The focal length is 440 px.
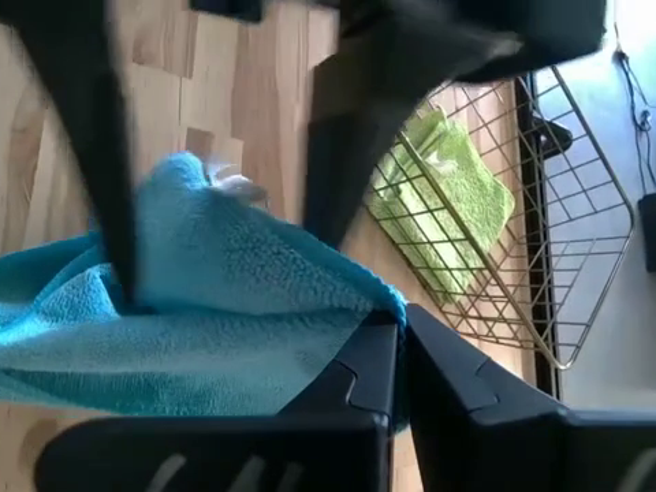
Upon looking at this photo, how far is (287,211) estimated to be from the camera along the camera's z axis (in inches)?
14.73

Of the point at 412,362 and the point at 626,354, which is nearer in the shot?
the point at 412,362

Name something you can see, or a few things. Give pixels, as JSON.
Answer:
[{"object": "wire basket", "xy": [514, 234]}]

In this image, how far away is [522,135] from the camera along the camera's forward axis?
55.3 cm

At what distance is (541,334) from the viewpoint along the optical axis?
513mm

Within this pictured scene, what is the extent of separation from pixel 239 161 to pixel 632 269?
2.67m

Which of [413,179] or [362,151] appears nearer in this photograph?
[362,151]

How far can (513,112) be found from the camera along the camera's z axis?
1.834ft

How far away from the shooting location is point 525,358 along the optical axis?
0.50 m

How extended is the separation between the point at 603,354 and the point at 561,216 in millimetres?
1927

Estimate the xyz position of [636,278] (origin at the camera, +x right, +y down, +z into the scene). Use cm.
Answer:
(173.4, 18.1, 236.3)

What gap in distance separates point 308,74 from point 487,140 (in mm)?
242

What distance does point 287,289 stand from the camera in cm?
11.7

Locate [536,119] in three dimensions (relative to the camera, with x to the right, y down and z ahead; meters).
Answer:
(0.274, -0.166, 0.563)

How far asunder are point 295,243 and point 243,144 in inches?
10.66

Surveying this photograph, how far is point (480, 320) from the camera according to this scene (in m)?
0.47

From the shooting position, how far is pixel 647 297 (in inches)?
94.02

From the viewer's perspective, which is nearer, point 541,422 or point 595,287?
point 541,422
